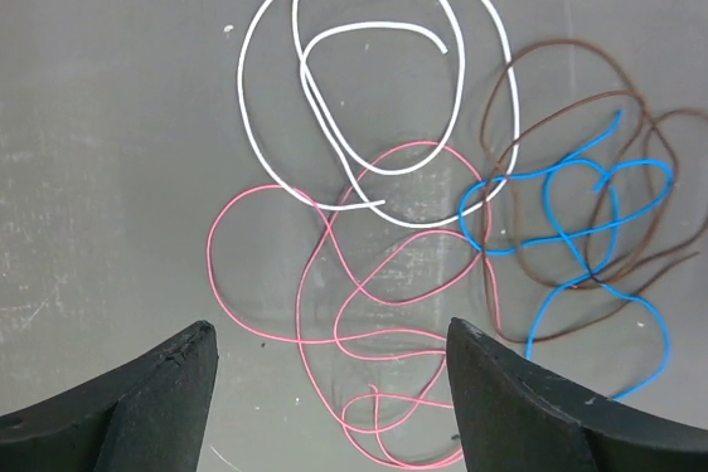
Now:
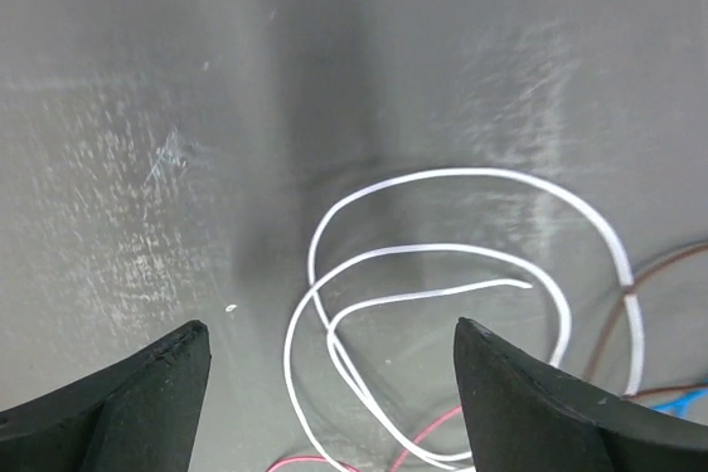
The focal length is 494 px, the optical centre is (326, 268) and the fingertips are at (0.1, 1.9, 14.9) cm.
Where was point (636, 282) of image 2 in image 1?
[513, 59]
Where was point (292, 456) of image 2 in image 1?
[249, 188]
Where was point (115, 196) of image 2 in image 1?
out of view
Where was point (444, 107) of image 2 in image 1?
out of view
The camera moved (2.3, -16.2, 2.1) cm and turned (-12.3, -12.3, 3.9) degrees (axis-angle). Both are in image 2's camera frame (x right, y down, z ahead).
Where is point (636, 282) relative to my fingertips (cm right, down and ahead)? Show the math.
Match in image 1: (513, 59)
Lens distortion: small
Without the rotation = (513, 59) rotated by (12.3, 12.3, -3.9) degrees = (663, -139)
Parallax in y = -139 - 282 = -421 px
Pixels from centre = -139 - 268 = -407 px
Depth = (focal length × move down - pixels from centre × move ahead) / parallax = (494 × (-16.2) - (-407) × 2.1) / (-421) = (-8002.8 - (-854.7)) / (-421) = -7148.1 / (-421) = 17.0 cm
Right of the camera = (x - centre x) × depth / focal length = (636 - 326) × 17.0 / 494 = 10.7 cm
Down from the camera = (y - centre y) × depth / focal length = (282 - 268) × 17.0 / 494 = 0.5 cm
Offset = (right, down, depth) - fingertips = (10.7, 0.5, 17.0) - (0.1, 1.9, 14.9) = (10.6, -1.4, 2.1) cm
Between the fingers? no
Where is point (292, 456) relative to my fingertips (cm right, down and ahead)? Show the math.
Match in image 1: (249, 188)
Lens distortion: small
Without the rotation = (249, 188) rotated by (12.3, 12.3, -3.9) degrees = (345, 77)
Parallax in y = 77 - 456 = -379 px
Pixels from centre = 77 - 268 = -191 px
Depth = (focal length × move down - pixels from centre × move ahead) / parallax = (494 × (-16.2) - (-191) × 2.1) / (-379) = (-8002.8 - (-401.1)) / (-379) = -7601.7 / (-379) = 20.1 cm
Right of the camera = (x - centre x) × depth / focal length = (292 - 326) × 20.1 / 494 = -1.4 cm
Down from the camera = (y - centre y) × depth / focal length = (456 - 268) × 20.1 / 494 = 7.6 cm
Offset = (right, down, depth) - fingertips = (-1.4, 7.6, 20.1) - (0.1, 1.9, 14.9) = (-1.5, 5.7, 5.2) cm
Between the fingers? no
